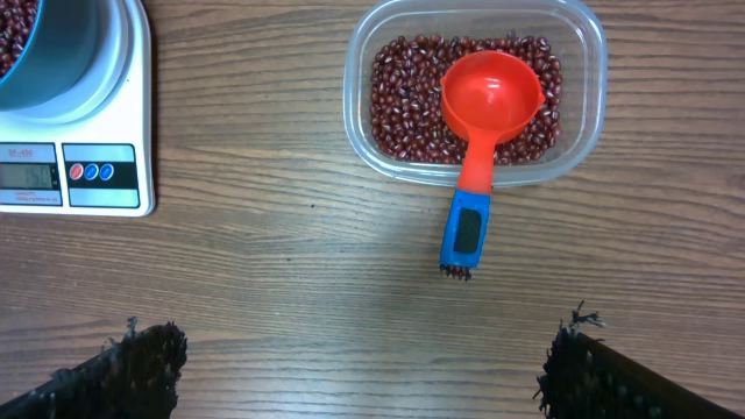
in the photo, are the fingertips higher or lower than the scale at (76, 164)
lower
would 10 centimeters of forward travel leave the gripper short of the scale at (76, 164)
yep
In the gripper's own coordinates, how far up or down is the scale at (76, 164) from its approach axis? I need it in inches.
1.1 inches down
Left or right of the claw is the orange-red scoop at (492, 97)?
right
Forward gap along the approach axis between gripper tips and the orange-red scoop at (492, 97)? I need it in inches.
approximately 8.2 inches
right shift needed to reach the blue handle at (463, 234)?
yep
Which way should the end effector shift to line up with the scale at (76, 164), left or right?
left
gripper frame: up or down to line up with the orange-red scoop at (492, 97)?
up
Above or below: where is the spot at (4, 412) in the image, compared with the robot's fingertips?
below
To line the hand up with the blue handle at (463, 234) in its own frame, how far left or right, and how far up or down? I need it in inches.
2.1 inches to the right / 1.4 inches down
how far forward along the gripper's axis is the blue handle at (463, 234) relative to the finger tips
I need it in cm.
approximately 12.3 centimeters
